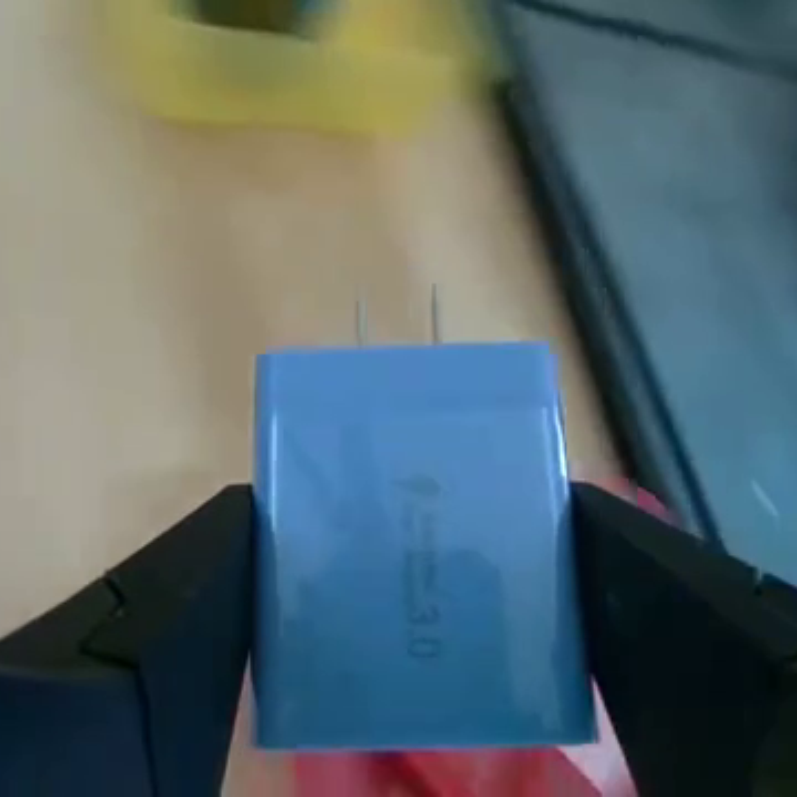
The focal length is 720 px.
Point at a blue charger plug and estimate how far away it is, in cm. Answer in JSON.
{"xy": [408, 532], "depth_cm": 9.7}
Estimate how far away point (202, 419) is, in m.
0.306
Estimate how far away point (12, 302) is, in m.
0.284
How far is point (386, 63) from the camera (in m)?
0.344
